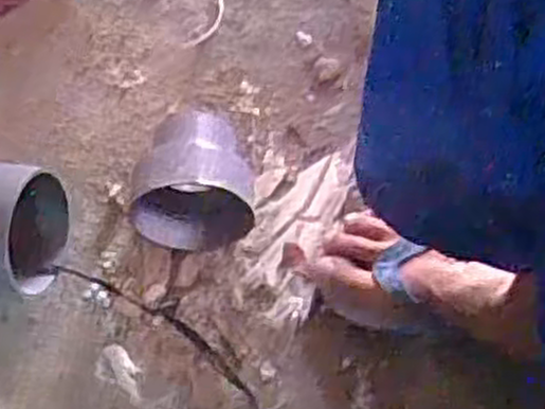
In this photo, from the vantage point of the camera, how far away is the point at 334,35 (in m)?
0.759

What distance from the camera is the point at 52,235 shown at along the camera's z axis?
63.3cm

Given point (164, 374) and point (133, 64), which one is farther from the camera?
point (133, 64)

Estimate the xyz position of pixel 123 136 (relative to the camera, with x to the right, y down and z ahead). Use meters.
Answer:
(-0.127, -0.058, 0.718)

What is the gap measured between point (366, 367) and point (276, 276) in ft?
0.329

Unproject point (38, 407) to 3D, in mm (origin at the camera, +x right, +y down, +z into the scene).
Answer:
(-181, 157, 649)

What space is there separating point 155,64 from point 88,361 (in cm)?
26.2

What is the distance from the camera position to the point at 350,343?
0.686 m

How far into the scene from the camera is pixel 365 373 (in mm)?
686

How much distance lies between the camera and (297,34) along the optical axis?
0.765m

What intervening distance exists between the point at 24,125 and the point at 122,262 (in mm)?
144

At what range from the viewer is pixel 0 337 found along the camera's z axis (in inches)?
25.92

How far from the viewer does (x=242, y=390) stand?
676 mm

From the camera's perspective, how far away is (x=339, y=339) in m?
0.685

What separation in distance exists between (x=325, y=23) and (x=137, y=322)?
312mm

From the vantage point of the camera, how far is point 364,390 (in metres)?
0.685

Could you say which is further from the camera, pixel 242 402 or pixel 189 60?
pixel 189 60

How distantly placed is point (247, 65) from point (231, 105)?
0.041m

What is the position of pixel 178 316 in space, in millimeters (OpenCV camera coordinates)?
(-75, 89, 675)

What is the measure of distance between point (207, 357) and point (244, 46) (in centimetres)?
27.5
